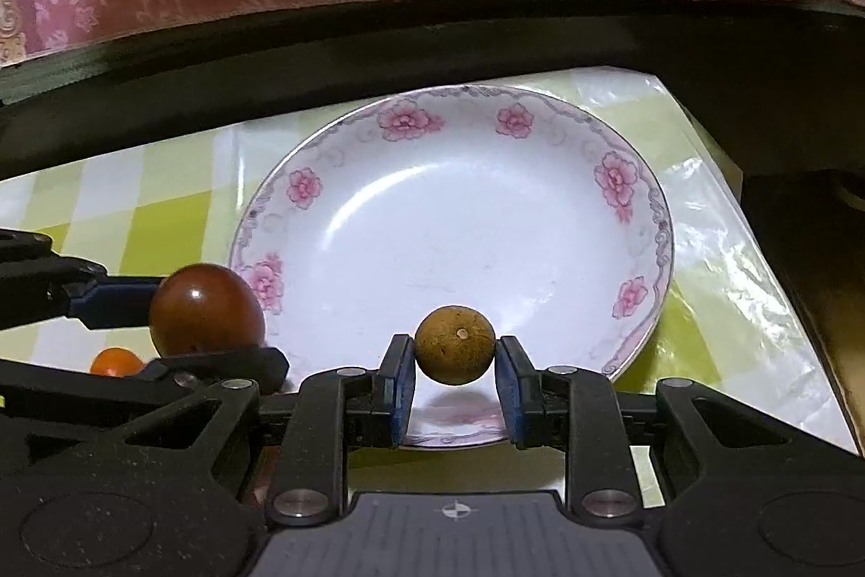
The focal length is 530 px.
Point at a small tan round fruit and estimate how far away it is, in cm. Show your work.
Location: (454, 340)
Opposite edges: (454, 306), (454, 385)
Apparent size = 385 - 306 = 79 px
True size ≈ 2.2 cm
Depth = focal length × true size / apparent size = 530 × 2.2 / 79 = 14.8 cm
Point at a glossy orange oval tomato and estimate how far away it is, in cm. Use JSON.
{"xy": [115, 363], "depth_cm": 19.0}
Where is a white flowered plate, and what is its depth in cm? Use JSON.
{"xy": [501, 202], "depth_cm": 25.3}
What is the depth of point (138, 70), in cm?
29.8
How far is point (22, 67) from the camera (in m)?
0.295
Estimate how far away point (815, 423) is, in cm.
16.4
